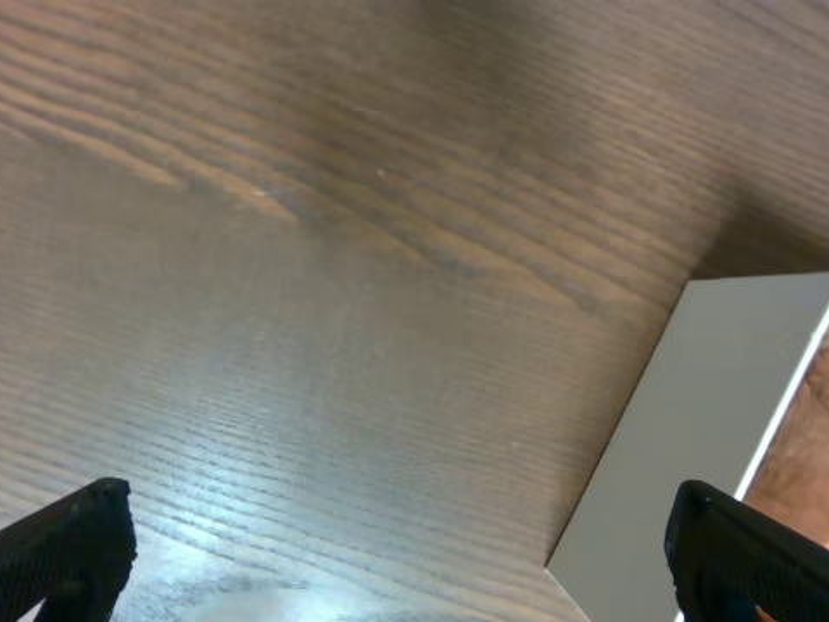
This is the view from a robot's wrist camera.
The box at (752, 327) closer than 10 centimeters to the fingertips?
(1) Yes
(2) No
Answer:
(2)
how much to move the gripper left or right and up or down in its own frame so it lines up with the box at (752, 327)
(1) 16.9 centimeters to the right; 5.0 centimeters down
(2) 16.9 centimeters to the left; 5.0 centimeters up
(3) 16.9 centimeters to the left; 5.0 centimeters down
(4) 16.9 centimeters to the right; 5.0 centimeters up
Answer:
(1)
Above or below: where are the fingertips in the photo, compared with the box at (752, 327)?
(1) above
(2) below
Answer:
(2)
